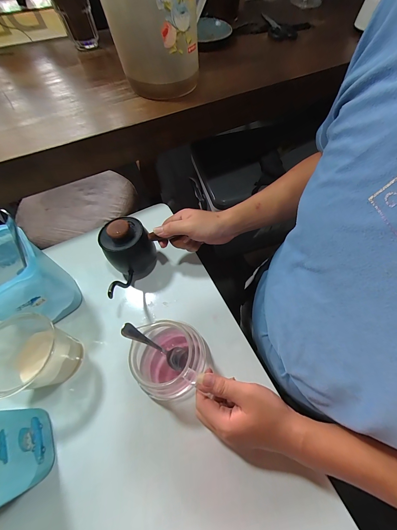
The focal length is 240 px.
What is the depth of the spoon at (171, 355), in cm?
32.7
